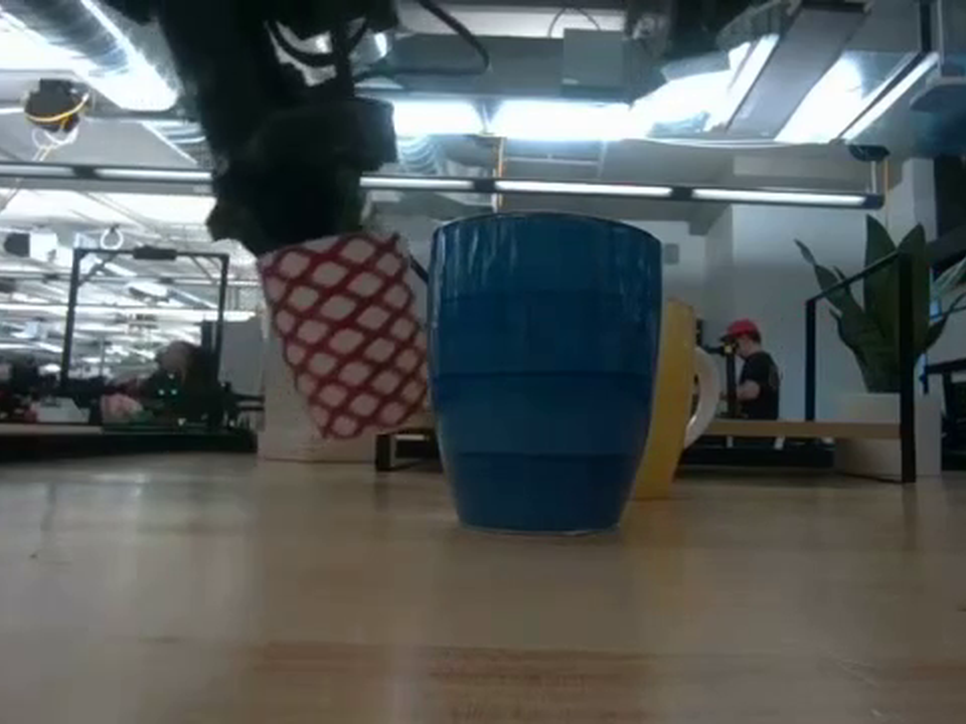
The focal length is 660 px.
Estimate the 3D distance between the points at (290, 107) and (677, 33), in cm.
27.3
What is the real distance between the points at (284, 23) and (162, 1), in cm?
6.2
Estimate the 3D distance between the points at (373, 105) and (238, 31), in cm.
8.1
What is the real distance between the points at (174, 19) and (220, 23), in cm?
2.4
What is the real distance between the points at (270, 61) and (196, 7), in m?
0.04
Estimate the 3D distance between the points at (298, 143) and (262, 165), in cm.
2.0
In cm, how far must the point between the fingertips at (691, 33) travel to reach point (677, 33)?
1.6
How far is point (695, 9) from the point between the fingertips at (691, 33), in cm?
3.1
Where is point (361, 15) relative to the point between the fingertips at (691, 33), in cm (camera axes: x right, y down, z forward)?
-20.5, 1.7, -5.5
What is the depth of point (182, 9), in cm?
35.6
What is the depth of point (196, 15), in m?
0.36
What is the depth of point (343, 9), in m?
0.38
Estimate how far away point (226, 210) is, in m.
0.44
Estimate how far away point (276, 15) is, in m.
0.38
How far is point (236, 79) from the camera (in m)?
0.36
